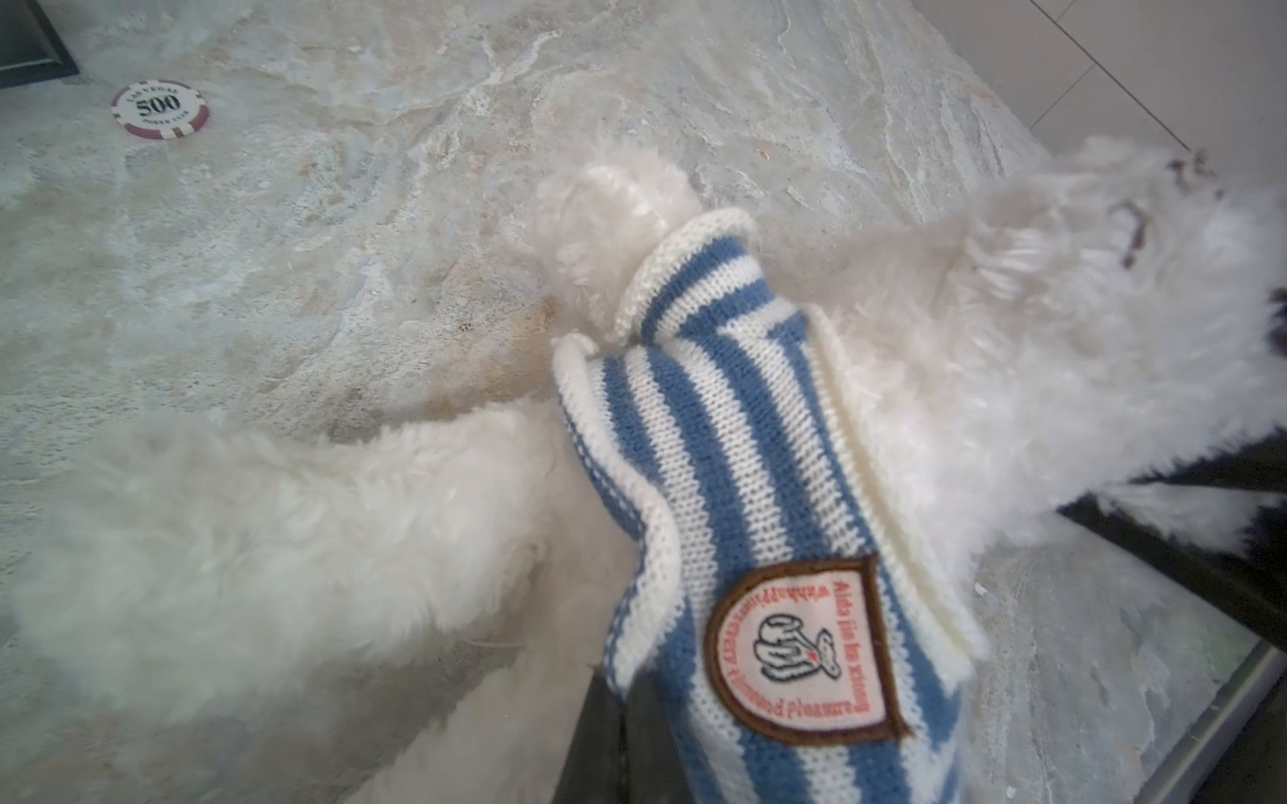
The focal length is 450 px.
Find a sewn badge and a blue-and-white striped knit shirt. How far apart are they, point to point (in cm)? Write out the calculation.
Sewn badge: pixel (798, 648), depth ~ 8.3 cm
Blue-and-white striped knit shirt: pixel (717, 433), depth ~ 10.0 cm
Offset across the image ~ 3.9 cm
Depth offset = 10.0 - 8.3 = 1.7 cm
Total distance = sqrt(offset across the image**2 + depth offset**2) = sqrt(3.9**2 + 1.7**2) = 4.3 cm
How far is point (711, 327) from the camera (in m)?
0.113
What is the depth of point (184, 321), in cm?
20.1
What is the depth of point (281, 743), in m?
0.153
